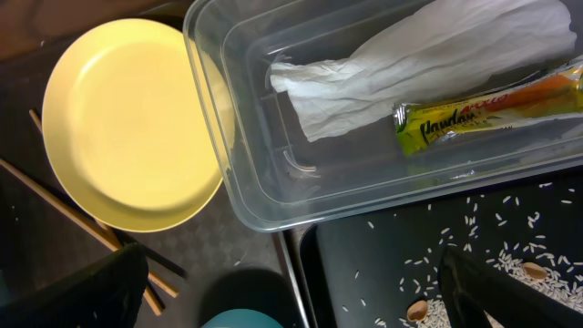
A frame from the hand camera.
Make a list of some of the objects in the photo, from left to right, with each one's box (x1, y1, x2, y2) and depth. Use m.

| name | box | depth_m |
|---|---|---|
| wooden chopstick | [0, 109, 178, 298] | 0.287 |
| yellow plate | [43, 19, 221, 232] | 0.279 |
| clear plastic container | [184, 0, 583, 231] | 0.252 |
| white tissue | [271, 0, 577, 141] | 0.211 |
| black tray | [300, 169, 583, 328] | 0.259 |
| yellow snack wrapper | [394, 56, 583, 156] | 0.198 |
| brown nut | [407, 300, 428, 322] | 0.253 |
| brown nut | [523, 262, 548, 280] | 0.235 |

